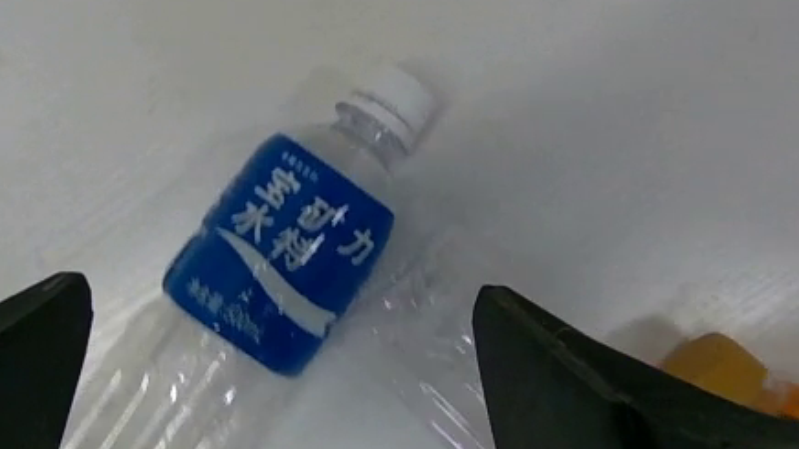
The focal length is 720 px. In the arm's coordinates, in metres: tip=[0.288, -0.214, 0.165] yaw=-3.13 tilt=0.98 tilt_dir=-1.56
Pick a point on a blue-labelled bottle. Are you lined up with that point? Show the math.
Blue-labelled bottle: at (187, 394)
Spot straight below the gripper: (290, 290)
Gap right in the picture ≈ -0.044 m
Gap up in the picture ≈ -0.043 m
Picture right, in the arm's axes = (cos(yaw), sin(yaw)) = (cos(-3.13), sin(-3.13)) = (-1.000, -0.012)
Picture up, in the arm's axes = (-sin(yaw), cos(yaw)) = (0.012, -1.000)
Move = gap right * picture right + gap up * picture up = -0.044 * (-1.000, -0.012) + (-0.043) * (0.012, -1.000) = (0.043, 0.044) m
Target = tip + move = (0.288, -0.214) + (0.043, 0.044) = (0.331, -0.170) m
Distance to move = sqrt(0.043^2 + 0.044^2) = 0.062 m
Lined up (within 0.02 m)? 0.062 >= 0.02, so no
